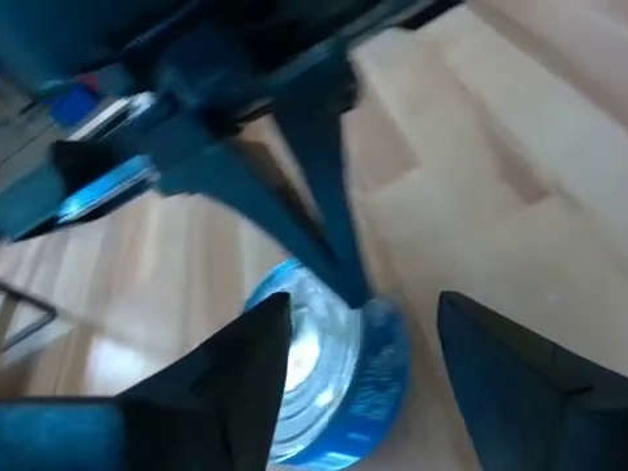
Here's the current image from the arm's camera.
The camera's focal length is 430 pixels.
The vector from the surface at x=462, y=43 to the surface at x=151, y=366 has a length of 0.30 meters.
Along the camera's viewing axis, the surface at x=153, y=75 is 0.12 meters out.
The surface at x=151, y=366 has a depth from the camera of 0.28 meters.
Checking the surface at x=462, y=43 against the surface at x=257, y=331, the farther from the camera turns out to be the surface at x=462, y=43.
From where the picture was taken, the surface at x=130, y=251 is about 0.38 meters away.
